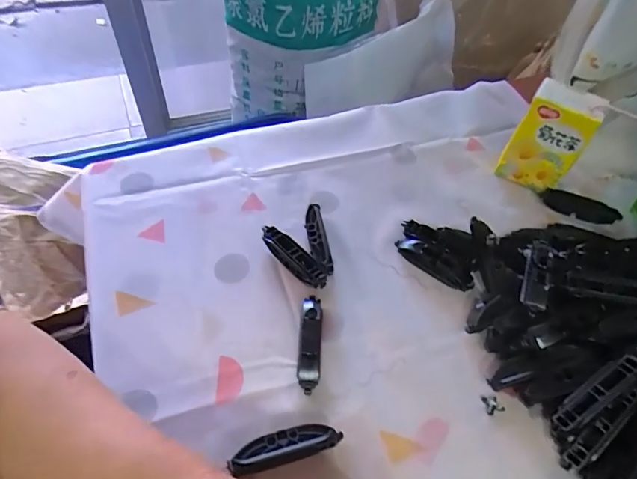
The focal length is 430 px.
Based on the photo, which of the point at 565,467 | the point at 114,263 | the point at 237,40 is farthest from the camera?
the point at 237,40

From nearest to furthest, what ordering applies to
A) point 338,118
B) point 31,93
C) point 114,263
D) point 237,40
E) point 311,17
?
point 114,263 < point 338,118 < point 311,17 < point 237,40 < point 31,93

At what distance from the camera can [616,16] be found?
0.39m

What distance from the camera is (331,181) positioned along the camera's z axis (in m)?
0.47

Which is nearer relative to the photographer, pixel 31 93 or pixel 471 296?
pixel 471 296

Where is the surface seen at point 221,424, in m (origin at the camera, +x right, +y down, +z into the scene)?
(-0.073, 0.139, 0.325)

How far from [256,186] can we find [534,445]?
0.34 m

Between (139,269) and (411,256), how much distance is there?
253mm

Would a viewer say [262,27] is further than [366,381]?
Yes

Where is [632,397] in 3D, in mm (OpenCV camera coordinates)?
(234, 118, 323)

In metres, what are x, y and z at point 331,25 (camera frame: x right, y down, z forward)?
(0.026, -0.425, 0.861)

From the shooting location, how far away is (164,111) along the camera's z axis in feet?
4.19

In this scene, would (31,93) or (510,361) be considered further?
(31,93)

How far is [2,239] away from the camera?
0.66 meters

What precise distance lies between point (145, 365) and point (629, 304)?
0.39 meters

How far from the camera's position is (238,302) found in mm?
391

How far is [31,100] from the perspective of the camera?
4.494 ft

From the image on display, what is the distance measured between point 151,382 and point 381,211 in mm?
272

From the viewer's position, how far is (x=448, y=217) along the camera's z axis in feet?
1.53

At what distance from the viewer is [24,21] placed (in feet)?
5.33

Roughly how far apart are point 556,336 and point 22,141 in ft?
5.36

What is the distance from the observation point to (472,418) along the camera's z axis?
345 millimetres

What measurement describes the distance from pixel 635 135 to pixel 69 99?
1.47 metres
